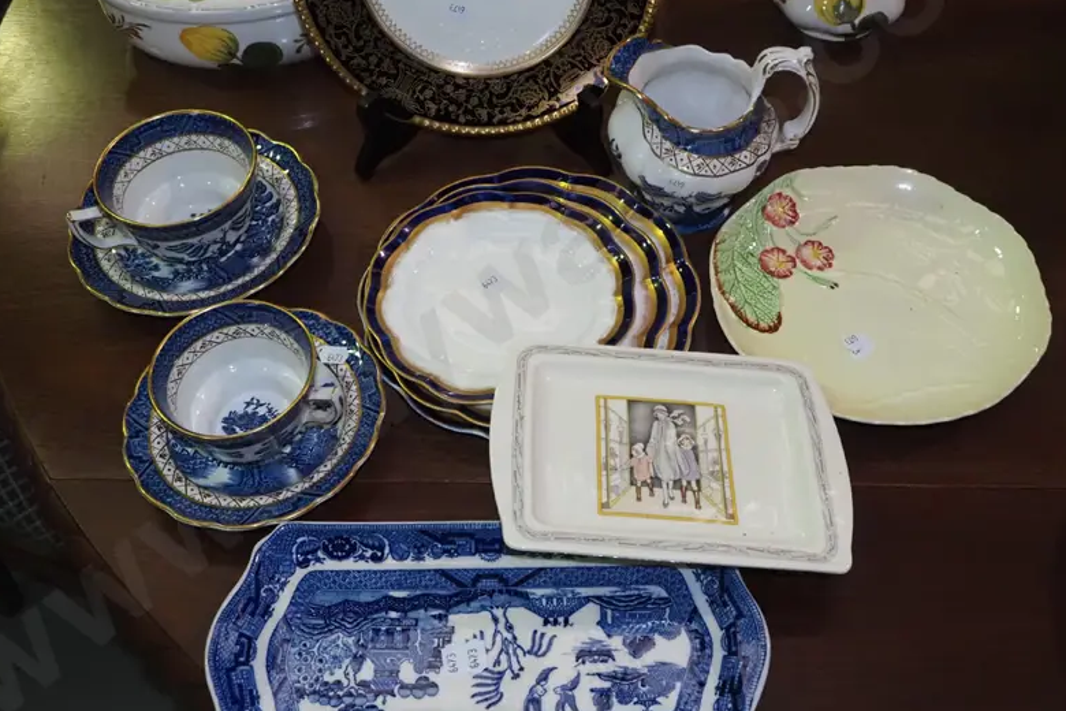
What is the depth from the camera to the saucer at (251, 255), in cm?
82.4
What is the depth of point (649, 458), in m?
0.662
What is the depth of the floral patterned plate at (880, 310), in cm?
75.7
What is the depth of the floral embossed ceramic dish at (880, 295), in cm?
75.7
